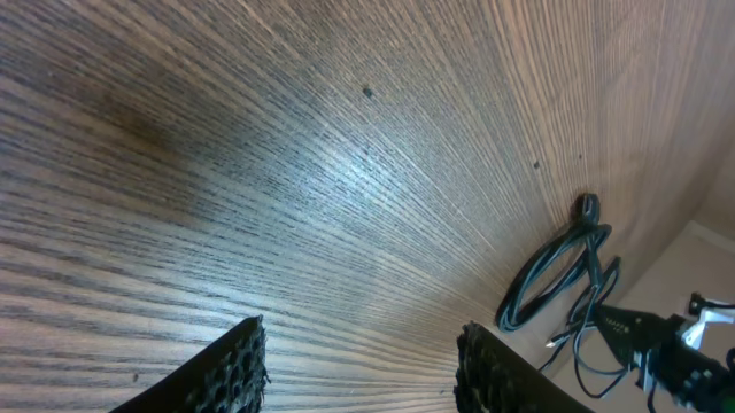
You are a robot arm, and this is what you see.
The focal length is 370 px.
Operator: Find the real distance, not the image one, between the surface at (151, 130) and the surface at (464, 251).
Robot: Somewhere around 6.5 inches.
Operator: What's the z-distance of the surface at (177, 125) from the camera?
Robot: The depth is 3.2 inches.
Operator: The surface at (464, 251) closer than 10 inches to the lens? (yes/no)
Robot: Yes.
Operator: Tell me: the surface at (151, 130) or the surface at (366, 343), which is nearer the camera?
Robot: The closer one is the surface at (151, 130).
